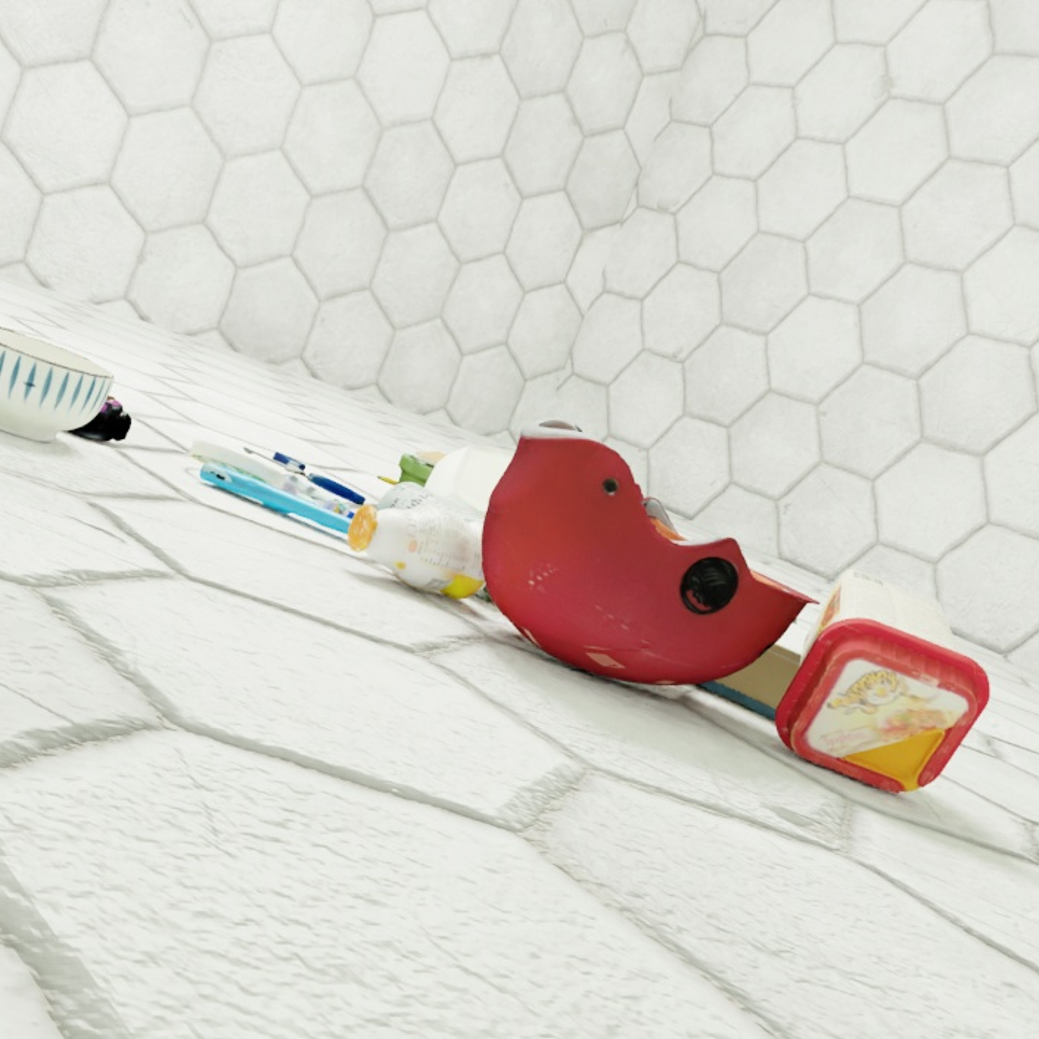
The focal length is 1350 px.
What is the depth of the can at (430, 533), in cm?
111.6
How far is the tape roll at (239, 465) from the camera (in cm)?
116.9
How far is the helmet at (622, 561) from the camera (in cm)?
94.0
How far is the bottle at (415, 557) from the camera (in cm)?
99.9
